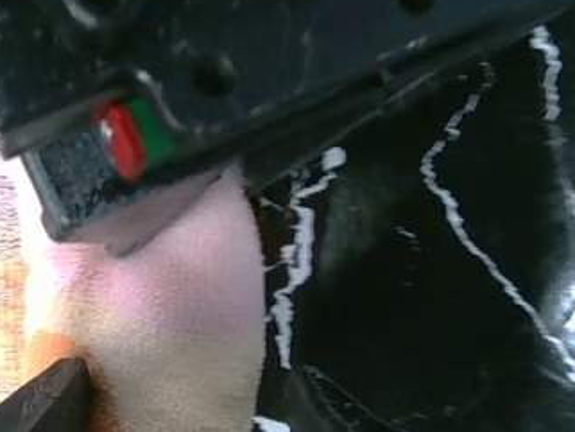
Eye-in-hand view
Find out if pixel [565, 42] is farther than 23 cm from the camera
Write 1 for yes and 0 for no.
0
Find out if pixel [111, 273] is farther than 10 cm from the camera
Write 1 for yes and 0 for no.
1
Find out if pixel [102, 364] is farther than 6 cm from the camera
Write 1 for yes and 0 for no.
1
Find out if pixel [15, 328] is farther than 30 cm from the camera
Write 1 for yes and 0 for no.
0
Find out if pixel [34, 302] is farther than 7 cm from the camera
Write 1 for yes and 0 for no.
1
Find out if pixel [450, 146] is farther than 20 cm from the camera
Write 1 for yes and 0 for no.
0
